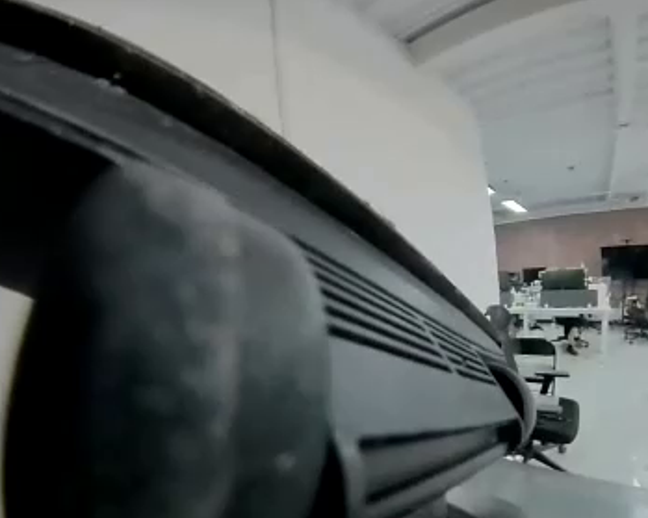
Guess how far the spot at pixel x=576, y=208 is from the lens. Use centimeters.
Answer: I'd say 439.1 centimeters.
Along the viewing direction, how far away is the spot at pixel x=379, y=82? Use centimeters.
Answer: I'd say 142.1 centimeters.
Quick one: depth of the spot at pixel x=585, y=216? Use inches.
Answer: It's roughly 169.0 inches from the lens.
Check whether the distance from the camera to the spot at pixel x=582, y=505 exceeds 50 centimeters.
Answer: Yes.
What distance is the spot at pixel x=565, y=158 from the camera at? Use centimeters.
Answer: Somewhere near 323.8 centimeters.
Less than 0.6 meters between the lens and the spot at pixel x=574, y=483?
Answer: No.
